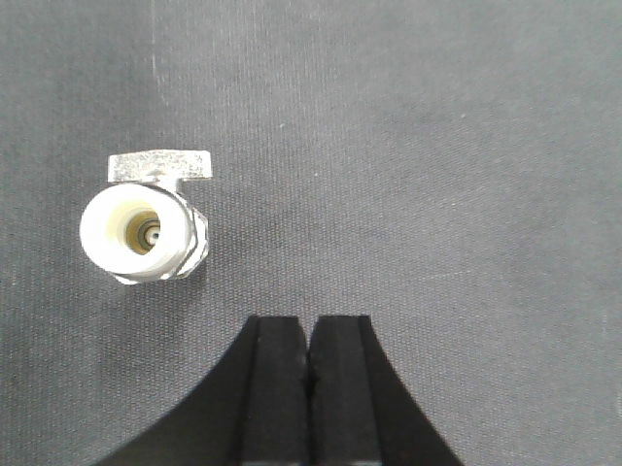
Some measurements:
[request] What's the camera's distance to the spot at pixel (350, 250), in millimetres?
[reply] 276 millimetres
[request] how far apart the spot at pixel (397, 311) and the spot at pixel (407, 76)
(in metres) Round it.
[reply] 0.14 metres
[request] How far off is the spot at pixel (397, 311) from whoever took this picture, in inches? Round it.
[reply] 11 inches
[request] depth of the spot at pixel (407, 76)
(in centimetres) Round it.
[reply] 30 centimetres
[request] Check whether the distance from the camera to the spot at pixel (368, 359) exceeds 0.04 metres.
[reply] yes
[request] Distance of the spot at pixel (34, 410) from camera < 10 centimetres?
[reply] no
